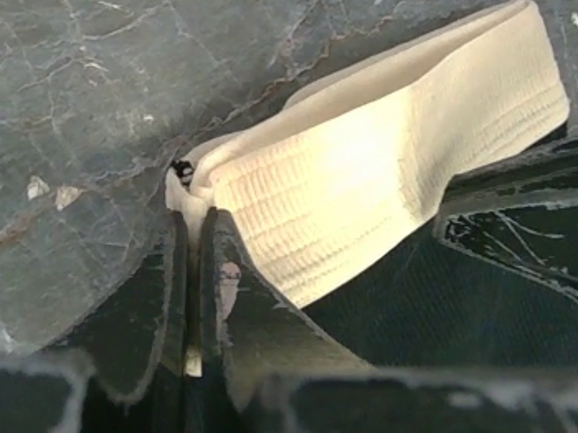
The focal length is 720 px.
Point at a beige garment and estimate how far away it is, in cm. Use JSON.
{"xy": [327, 177], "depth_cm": 16.3}
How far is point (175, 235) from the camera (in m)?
0.124
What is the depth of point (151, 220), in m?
0.176
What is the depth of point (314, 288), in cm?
16.3
